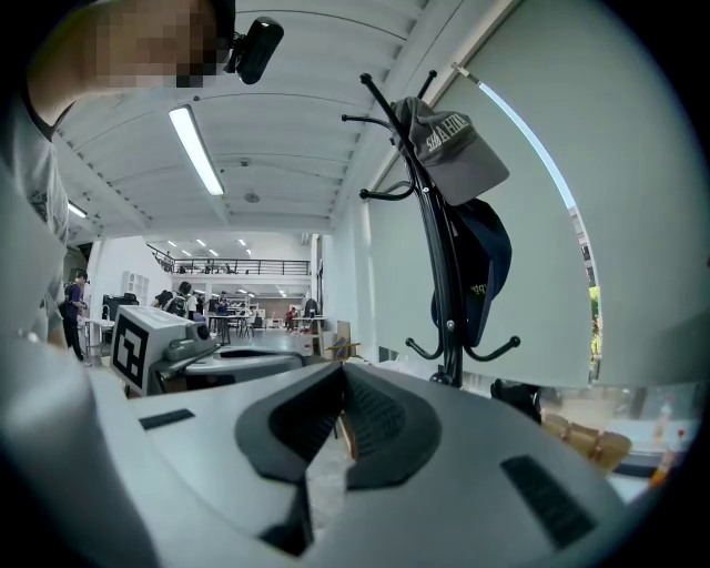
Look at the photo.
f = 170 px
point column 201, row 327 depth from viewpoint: 0.146 meters
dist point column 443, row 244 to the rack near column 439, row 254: 0.019 meters
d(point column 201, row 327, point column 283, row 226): 3.088 meters
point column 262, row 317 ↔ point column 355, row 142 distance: 3.377 meters
